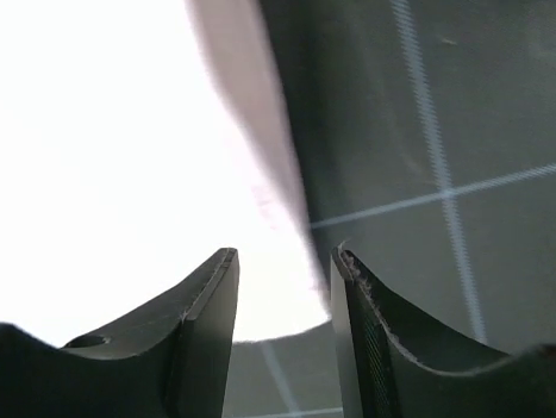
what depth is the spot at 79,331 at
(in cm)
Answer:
around 25.8cm
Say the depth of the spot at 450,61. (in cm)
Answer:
around 16.7cm
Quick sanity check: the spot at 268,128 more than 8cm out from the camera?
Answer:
yes
